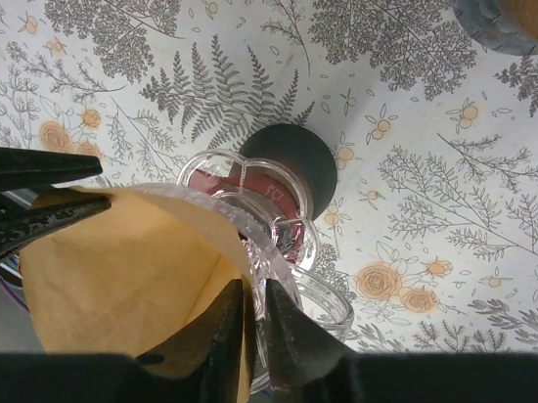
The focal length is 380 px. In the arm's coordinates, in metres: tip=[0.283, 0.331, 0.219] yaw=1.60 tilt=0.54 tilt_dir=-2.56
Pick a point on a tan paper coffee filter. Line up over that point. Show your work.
Tan paper coffee filter: at (116, 281)
Going straight down, the gripper lands at: (323, 173)
Gap right in the picture ≈ -0.060 m
Gap up in the picture ≈ -0.004 m
Picture right, in the arm's axes = (cos(yaw), sin(yaw)) = (cos(1.60), sin(1.60)) = (-0.029, 1.000)
Picture up, in the arm's axes = (-sin(yaw), cos(yaw)) = (-1.000, -0.029)
Move = gap right × picture right + gap up × picture up = -0.060 × (-0.029, 1.000) + (-0.004) × (-1.000, -0.029) = (0.006, -0.060) m
Goal = tip + move = (0.283, 0.331) + (0.006, -0.060) = (0.289, 0.271) m
Length of the move = √(0.006² + (-0.060)²) = 0.060 m
Lined up to begin with (within 0.02 m)? 0.060 ≥ 0.02, so no
